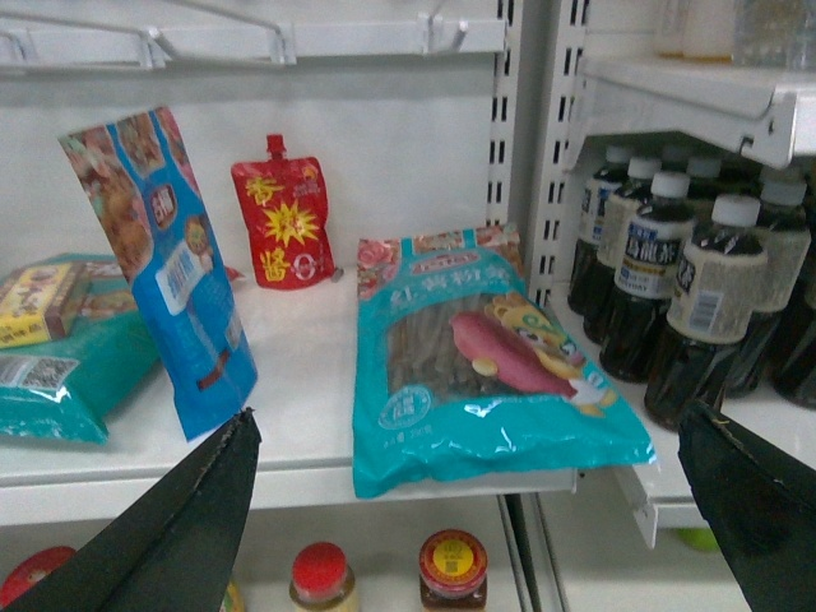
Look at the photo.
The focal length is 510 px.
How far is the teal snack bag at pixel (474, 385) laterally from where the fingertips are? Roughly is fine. 3 centimeters to the right
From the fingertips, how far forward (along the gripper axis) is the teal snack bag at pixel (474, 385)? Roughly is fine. Approx. 22 centimeters
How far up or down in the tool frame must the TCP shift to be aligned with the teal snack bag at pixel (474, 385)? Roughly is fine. 16 centimeters down
